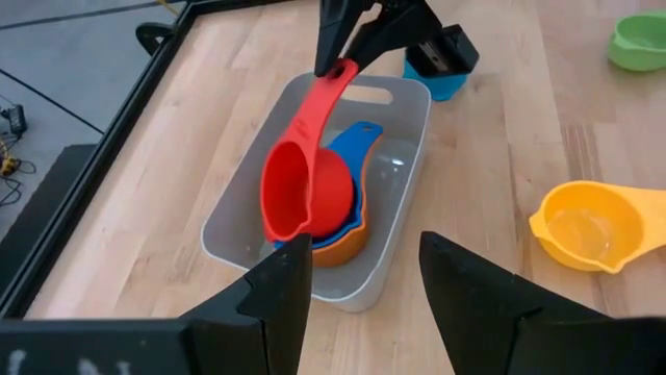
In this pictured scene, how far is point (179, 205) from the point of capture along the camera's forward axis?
385 mm

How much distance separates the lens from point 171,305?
12.71 inches

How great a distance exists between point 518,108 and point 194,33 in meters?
0.52

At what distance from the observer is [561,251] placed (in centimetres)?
23.4

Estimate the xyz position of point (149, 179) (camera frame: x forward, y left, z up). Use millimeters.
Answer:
(420, 234, 14)

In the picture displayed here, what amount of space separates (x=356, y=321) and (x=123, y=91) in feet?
8.15

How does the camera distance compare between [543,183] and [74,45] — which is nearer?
[543,183]

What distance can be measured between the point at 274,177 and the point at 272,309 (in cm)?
21.3

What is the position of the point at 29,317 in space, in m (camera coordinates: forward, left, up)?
(0.359, 0.330, -0.136)

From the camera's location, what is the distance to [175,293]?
32.9cm

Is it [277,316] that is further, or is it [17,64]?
[17,64]

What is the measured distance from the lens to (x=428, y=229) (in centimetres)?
29.7

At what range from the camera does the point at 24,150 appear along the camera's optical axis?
215.4cm

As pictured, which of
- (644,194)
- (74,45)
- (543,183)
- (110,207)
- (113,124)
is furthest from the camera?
(74,45)

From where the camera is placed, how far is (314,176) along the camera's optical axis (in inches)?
9.14

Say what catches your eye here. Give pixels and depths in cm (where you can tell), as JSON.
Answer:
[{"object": "blue cup", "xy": [358, 141], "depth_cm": 29.9}, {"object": "red cup", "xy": [302, 188]}, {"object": "pale grey basket", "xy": [417, 135]}, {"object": "orange cup", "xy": [349, 242], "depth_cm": 26.6}]

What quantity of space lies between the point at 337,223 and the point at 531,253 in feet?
0.51

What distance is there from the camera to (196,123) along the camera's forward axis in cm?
45.2
